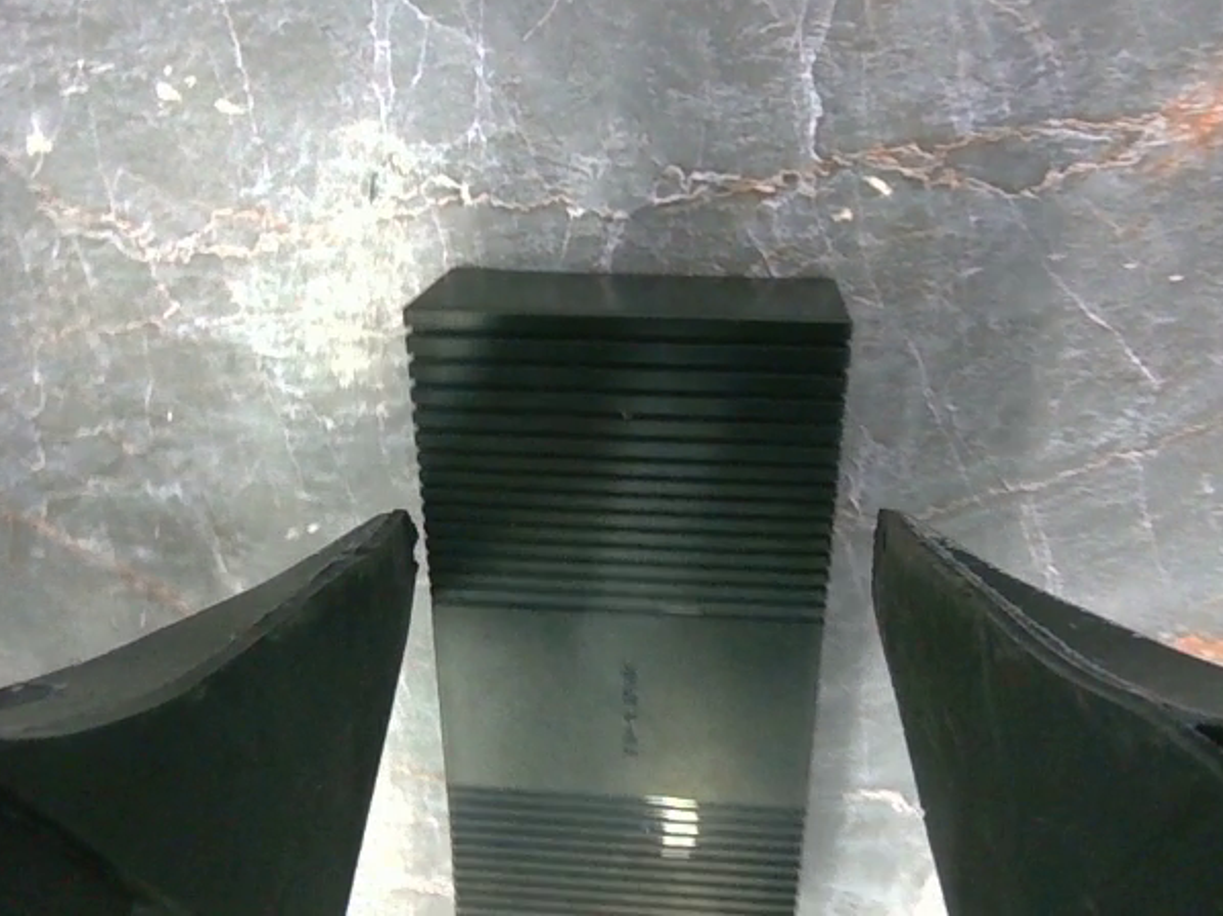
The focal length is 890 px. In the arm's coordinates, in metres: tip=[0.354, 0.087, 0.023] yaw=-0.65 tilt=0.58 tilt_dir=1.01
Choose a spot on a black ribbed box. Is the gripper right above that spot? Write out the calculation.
Black ribbed box: at (632, 395)
Where the gripper would land: (643, 529)
Gap right in the image ≈ -0.001 m
Gap up in the image ≈ 0.026 m
Image right, in the arm's axes = (cos(yaw), sin(yaw)) = (cos(-0.65), sin(-0.65)) = (0.796, -0.605)
Image up, in the arm's axes = (-sin(yaw), cos(yaw)) = (0.605, 0.796)
Move = gap right × image right + gap up × image up = -0.001 × (0.796, -0.605) + 0.026 × (0.605, 0.796) = (0.015, 0.021) m
Target = tip + move = (0.354, 0.087) + (0.015, 0.021) = (0.369, 0.108) m
Length of the move = √(0.015² + 0.021²) = 0.026 m
Lined up (within 0.02 m)? 0.026 ≥ 0.02, so no
